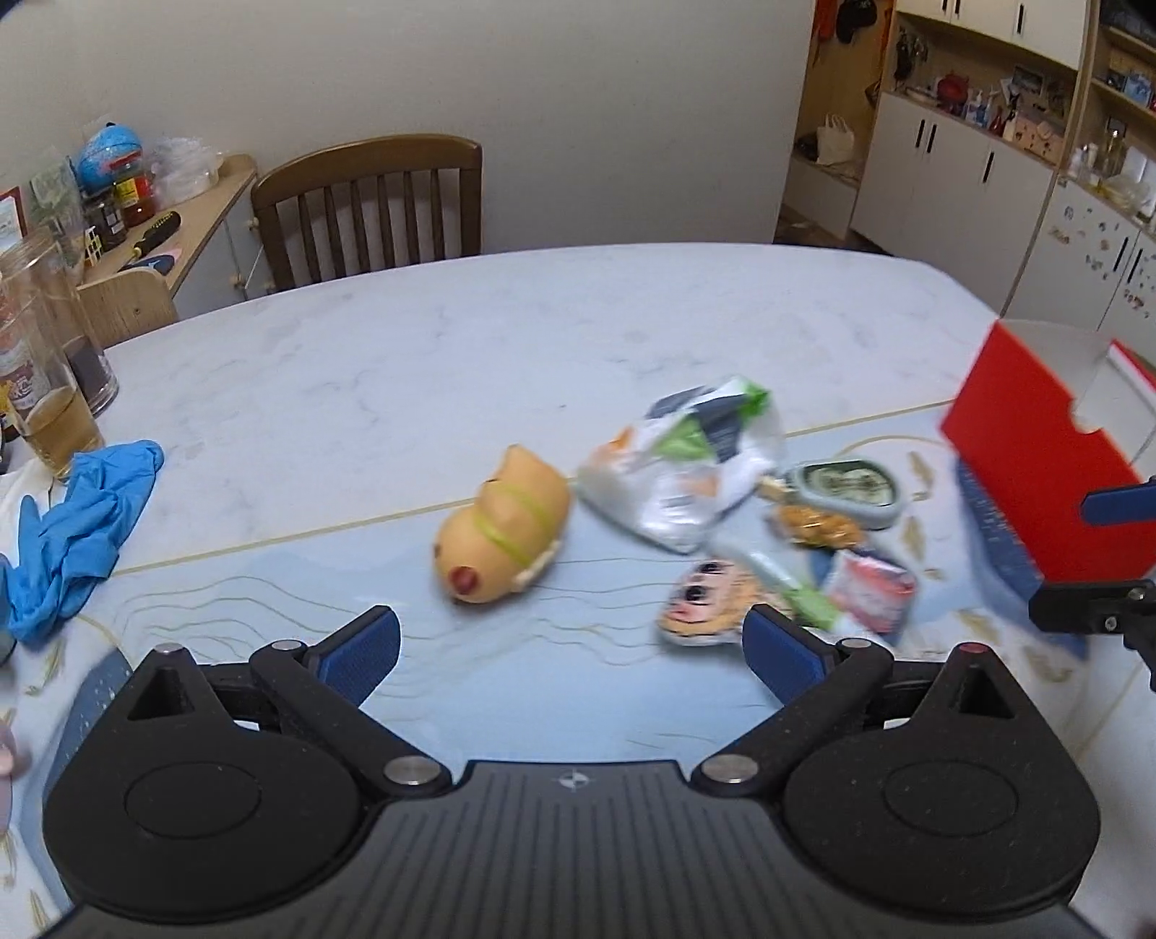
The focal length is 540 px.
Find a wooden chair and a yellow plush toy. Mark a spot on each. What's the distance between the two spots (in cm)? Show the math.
Wooden chair: at (371, 162), depth ≈ 84.5 cm
Yellow plush toy: at (501, 524), depth ≈ 23.4 cm
Difference in the image plane ≈ 71.3 cm
Depth difference = 84.5 - 23.4 = 61.1 cm
Straight-line distance = √(difference in the image plane² + depth difference²) = √(71.3² + 61.1²) = 93.9 cm
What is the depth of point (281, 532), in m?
0.275
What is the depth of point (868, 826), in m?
0.043
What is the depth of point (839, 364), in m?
0.411
